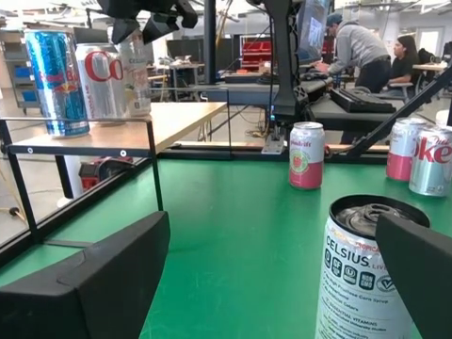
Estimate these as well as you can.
Comparing how far the blue Red Bull can at x=50, y=43 and the silver canned beverage at x=98, y=57 are from the camera, the farther is the silver canned beverage.
In the real world, the longest dimension of the blue Red Bull can at x=50, y=43 is about 13.0 centimetres.
The distance separating the Diet Coke can at x=435, y=156 and the pink can at x=408, y=126 is roughly 7.3 centimetres.
